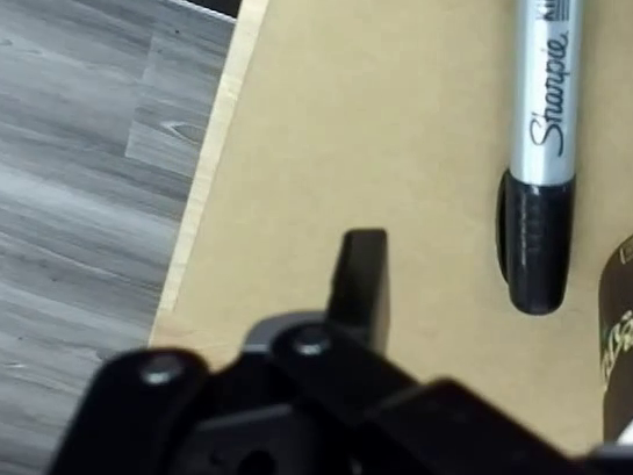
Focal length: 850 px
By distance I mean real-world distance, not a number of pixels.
Q1. dist the point at (563, 395) to the point at (537, 78)? Round it.
A1. 0.13 meters

Q2. Looking at this photo, is the point at (84, 40) or the point at (563, 395) farther from where the picture was taken?
A2. The point at (84, 40)

Q3. What's the camera depth reading for the point at (438, 96)? Round it.
A3. 0.28 meters

Q4. The point at (537, 78) is less than 0.1 meters from camera, true?
A4. No

Q5. Is the point at (187, 472) more in the foreground than the point at (16, 207)?
A5. Yes

Q6. What is the distance between the camera and the point at (58, 43)? Round it.
A6. 1.29 meters

